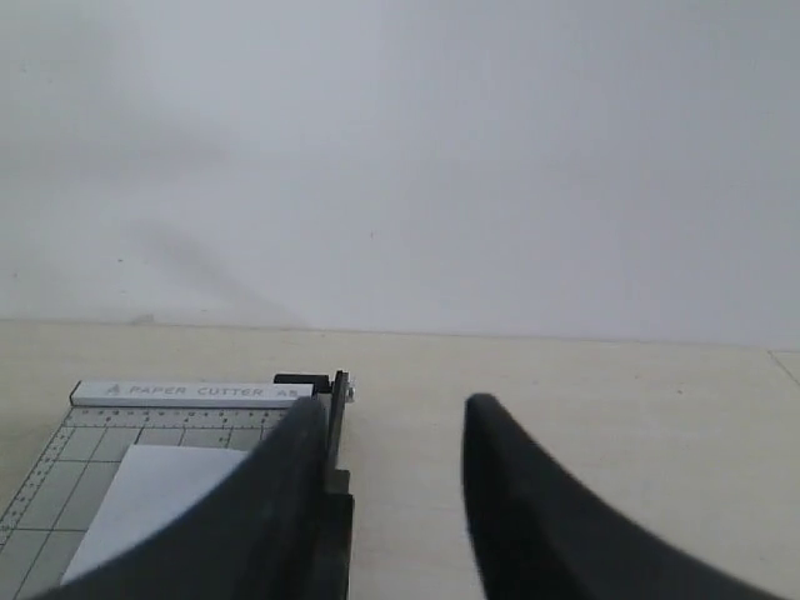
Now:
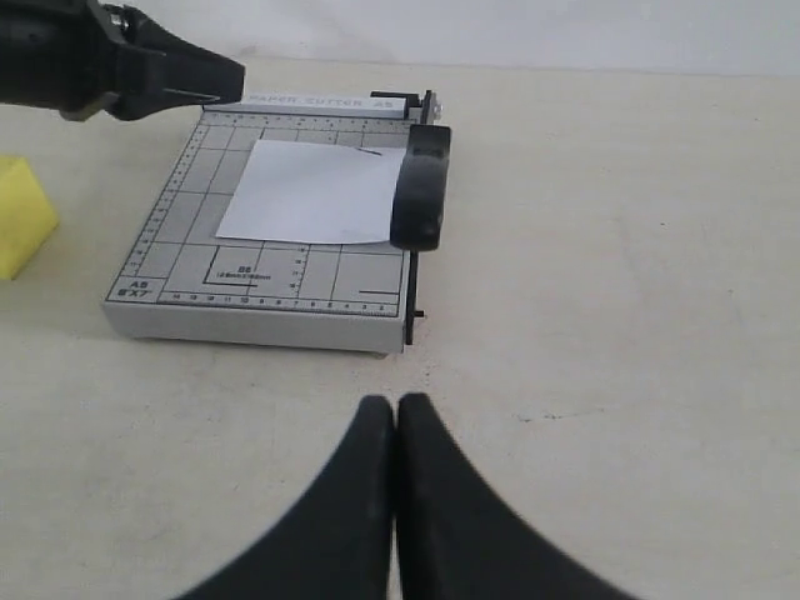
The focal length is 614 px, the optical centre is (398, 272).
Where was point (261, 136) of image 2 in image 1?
[137, 440]
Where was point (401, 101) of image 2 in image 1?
[308, 388]
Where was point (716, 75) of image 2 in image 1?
[629, 340]
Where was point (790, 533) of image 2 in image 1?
out of view
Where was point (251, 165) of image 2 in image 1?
[118, 483]
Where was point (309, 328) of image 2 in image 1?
out of view
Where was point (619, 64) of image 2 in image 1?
[533, 330]
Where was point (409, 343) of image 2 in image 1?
out of view
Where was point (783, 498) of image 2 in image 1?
out of view
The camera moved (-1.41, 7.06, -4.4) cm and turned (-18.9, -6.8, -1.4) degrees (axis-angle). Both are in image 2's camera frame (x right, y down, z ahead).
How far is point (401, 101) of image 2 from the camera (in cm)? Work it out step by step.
Match in image 1: (308, 388)
Lens distortion: small
With the camera's turn undone = (308, 388) rotated by (18.9, 6.8, 1.4) degrees = (382, 182)
Disparity in y = 182 − 101 = 81 px
Pixels from centre = 182 − 272 = -90 px
Depth = (focal length × move down − pixels from centre × move ahead) / disparity = (614 × 7.06 − (-90) × (-4.4)) / 81 = (4334.84 − 396) / 81 = 3938.84 / 81 = 48.6 cm
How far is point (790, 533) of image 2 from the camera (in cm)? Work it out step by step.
Match in image 1: out of view, so can't triangulate
Estimated depth ≈ 30.5 cm
